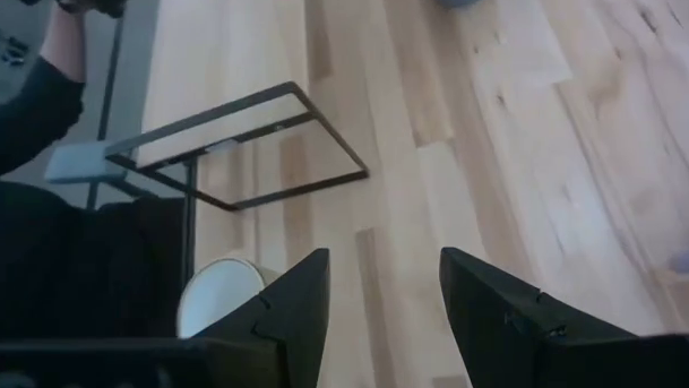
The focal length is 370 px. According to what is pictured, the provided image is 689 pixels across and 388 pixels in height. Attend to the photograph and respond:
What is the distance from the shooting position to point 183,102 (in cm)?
37.4

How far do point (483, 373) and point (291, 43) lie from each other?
328mm

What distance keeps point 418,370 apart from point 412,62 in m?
0.355

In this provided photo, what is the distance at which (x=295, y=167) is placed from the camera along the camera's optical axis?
480mm

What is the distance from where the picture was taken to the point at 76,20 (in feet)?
2.548

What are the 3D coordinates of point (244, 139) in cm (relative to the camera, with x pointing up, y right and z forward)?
(4.9, -9.1, 33.6)

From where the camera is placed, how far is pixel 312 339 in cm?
8.0

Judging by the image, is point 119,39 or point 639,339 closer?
point 639,339

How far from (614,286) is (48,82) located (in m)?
0.998

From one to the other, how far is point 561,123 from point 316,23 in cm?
37.1

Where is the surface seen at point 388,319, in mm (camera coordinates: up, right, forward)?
(-129, 45, 374)

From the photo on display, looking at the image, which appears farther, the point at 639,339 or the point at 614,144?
the point at 614,144

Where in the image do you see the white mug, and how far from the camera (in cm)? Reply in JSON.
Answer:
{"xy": [220, 298], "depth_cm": 34.7}

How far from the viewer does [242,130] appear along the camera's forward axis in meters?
0.329

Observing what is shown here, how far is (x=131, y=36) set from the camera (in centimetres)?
237.4

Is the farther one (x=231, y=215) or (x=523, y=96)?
(x=231, y=215)

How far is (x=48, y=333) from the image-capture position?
0.516m

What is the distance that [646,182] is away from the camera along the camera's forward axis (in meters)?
0.322
